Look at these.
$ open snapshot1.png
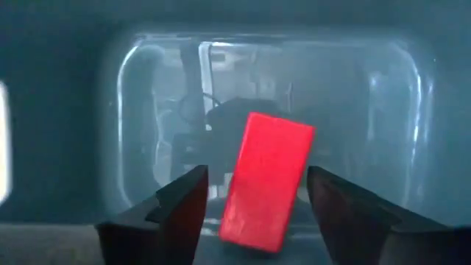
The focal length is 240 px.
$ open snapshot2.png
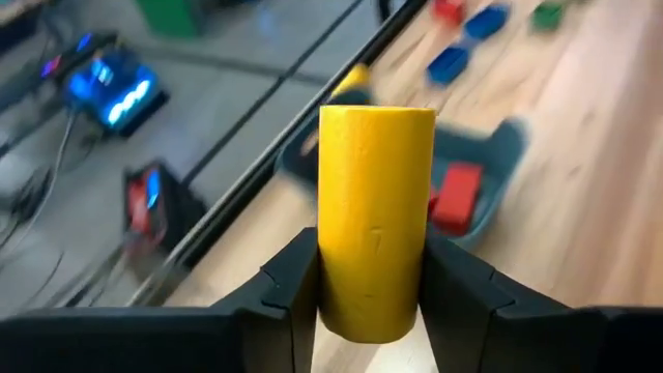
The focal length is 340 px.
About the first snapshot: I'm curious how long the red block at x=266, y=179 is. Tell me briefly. Around 6.3 centimetres, longest side.
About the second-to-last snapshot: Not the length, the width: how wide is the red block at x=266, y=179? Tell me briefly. Probably around 3.1 centimetres.
